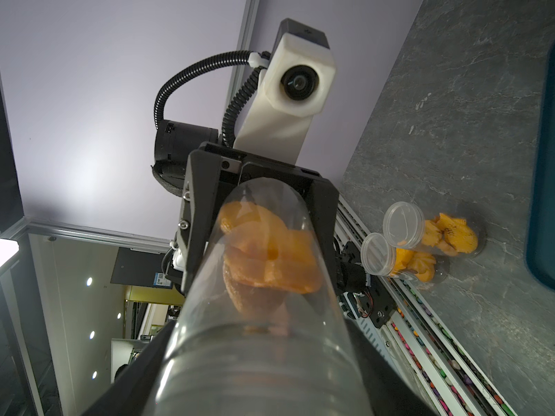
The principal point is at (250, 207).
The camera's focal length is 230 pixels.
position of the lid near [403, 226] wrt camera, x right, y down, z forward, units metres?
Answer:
[0.211, 0.032, 0.334]
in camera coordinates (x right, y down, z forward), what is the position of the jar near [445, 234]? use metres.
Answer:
[0.292, 0.047, 0.360]
